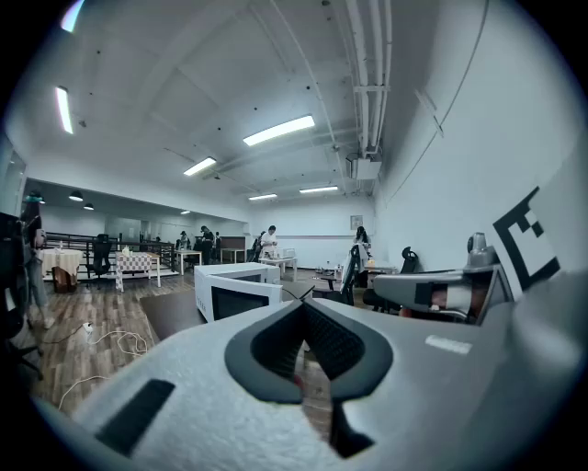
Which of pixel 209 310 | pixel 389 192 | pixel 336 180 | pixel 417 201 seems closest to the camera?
pixel 209 310

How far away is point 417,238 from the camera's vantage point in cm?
162.6

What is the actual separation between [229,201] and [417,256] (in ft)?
20.632

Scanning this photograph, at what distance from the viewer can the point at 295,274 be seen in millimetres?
3803

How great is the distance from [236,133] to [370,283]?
5.263 meters

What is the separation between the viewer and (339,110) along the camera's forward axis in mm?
2035

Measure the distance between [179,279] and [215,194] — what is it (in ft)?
10.935

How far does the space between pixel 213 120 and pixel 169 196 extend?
2732 mm

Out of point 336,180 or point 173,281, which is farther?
point 336,180

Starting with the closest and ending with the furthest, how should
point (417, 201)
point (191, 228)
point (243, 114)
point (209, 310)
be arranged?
point (209, 310) → point (417, 201) → point (243, 114) → point (191, 228)

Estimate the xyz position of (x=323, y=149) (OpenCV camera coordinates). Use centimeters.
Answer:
(68.0, -212.8, 312.9)

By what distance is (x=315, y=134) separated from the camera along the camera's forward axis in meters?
2.636

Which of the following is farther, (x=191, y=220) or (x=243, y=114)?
(x=191, y=220)

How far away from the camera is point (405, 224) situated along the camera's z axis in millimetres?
2072

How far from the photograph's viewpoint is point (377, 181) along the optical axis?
4.054 metres

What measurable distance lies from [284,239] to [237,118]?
480.0 centimetres

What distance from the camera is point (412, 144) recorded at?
56.37 inches

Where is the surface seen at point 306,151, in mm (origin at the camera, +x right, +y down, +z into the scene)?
(250, -2133, 3247)

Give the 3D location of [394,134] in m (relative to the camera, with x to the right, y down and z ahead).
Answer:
(1.889, -1.927, 2.006)

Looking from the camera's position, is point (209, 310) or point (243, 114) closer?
point (209, 310)

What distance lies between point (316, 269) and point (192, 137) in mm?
5962

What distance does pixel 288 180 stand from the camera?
4902 mm

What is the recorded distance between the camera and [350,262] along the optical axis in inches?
64.32
